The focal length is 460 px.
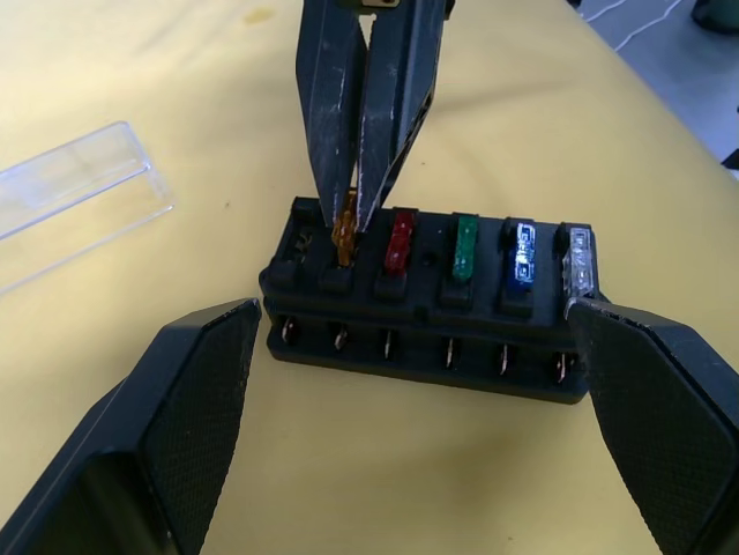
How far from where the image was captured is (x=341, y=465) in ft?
0.408

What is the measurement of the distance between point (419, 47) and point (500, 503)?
11.6cm

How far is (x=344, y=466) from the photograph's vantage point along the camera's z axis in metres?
0.124

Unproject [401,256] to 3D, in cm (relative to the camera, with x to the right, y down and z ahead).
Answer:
(0.9, -0.6, 12.1)

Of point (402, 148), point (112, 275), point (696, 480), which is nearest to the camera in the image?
point (696, 480)

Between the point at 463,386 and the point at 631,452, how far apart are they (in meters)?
0.055

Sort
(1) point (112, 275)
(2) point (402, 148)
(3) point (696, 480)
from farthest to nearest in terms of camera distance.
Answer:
1. (1) point (112, 275)
2. (2) point (402, 148)
3. (3) point (696, 480)

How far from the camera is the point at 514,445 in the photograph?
12.4 cm

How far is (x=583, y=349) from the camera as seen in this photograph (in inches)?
3.90

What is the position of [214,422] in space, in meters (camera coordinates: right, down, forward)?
(-0.025, 0.024, 0.075)

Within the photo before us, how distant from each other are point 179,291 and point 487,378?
0.108 metres

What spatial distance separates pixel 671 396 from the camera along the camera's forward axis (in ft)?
0.221

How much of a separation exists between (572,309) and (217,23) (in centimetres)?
26.1

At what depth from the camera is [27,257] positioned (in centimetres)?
17.5

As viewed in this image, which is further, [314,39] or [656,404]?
[314,39]

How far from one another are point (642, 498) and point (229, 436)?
71 mm

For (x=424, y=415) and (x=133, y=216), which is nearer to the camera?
(x=424, y=415)

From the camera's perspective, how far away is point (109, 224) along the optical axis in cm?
17.9

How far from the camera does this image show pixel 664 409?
69mm

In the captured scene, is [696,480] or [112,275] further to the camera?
[112,275]

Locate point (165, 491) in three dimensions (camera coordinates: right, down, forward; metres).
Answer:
(-0.027, 0.029, 0.061)

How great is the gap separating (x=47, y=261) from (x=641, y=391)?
19.6 centimetres

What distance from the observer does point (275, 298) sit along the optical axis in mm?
125
